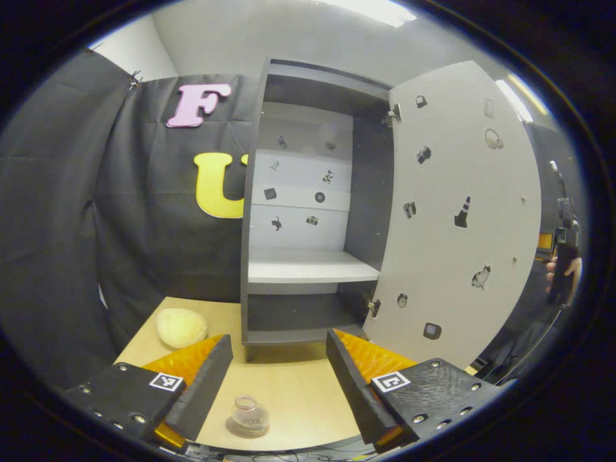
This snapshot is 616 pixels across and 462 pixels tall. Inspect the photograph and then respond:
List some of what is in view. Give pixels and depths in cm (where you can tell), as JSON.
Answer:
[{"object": "grey cabinet", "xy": [312, 205], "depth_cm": 75.5}, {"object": "fluffy cream ball", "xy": [181, 326], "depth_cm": 44.6}, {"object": "clear bottle", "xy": [249, 414]}]

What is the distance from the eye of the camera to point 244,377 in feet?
1.330

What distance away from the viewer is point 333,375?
0.447 m

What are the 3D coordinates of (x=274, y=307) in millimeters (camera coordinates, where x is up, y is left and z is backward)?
(-281, 104, -618)

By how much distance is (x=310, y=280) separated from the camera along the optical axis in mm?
460

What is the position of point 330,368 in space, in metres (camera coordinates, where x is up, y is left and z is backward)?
(-0.460, -0.086, -0.480)

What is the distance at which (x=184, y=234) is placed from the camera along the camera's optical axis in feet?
2.448

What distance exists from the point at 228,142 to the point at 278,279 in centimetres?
74.0

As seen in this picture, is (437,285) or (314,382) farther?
(314,382)

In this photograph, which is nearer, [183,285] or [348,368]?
[348,368]

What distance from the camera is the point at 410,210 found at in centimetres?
42.8

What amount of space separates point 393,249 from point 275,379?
50.1cm

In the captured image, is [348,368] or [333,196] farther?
[333,196]

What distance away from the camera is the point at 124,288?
0.658m

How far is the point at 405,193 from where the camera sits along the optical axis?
0.453 metres

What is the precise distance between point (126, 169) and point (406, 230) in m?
1.108

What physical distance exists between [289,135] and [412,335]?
2.644ft

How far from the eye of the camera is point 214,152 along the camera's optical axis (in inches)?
30.60
